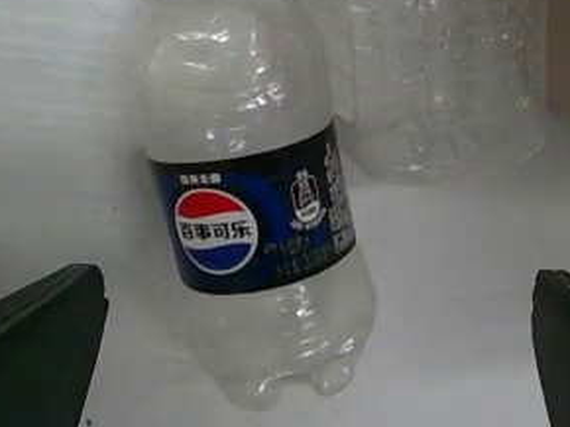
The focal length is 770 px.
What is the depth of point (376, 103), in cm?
22.1
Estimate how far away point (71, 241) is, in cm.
25.7
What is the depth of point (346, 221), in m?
0.24
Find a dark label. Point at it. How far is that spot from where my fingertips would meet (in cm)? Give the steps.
Where the fingertips would meet: pixel (313, 285), depth ≈ 14.9 cm
Dark label: pixel (258, 221), depth ≈ 21.7 cm
Ahead = object depth − fingertip depth = 21.7 − 14.9 = 6.8 cm
Right of the fingertips ≈ -1.8 cm
Down from the fingertips ≈ -1.0 cm
Distance = √(ahead² + right² + down²) = √(6.8² + (-1.8)² + (-1.0)²) = 7.1 cm
